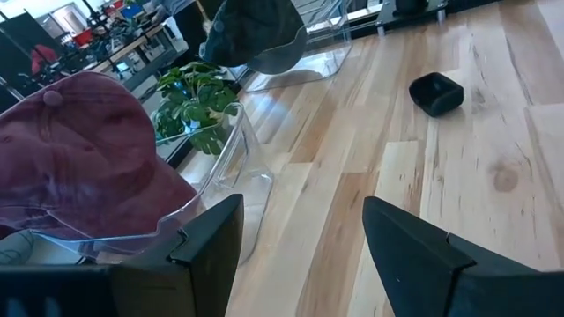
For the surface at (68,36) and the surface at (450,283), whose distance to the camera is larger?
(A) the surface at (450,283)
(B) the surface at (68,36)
(B)
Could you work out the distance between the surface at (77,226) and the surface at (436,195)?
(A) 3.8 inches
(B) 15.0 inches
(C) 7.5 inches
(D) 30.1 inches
(B)
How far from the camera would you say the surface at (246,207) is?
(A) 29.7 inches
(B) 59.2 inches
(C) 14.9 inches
(C)
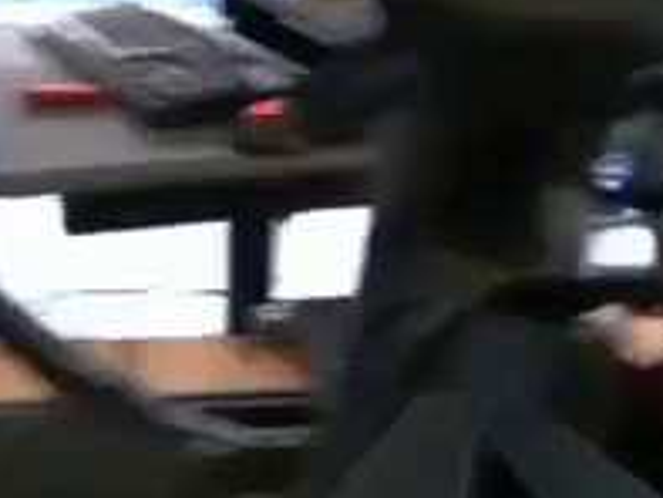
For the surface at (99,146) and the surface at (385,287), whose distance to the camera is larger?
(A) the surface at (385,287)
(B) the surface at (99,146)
(B)
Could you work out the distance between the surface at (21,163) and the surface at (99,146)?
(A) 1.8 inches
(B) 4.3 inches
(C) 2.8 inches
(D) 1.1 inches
(C)
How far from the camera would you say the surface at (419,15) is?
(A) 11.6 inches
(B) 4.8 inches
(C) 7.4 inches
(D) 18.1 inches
(C)
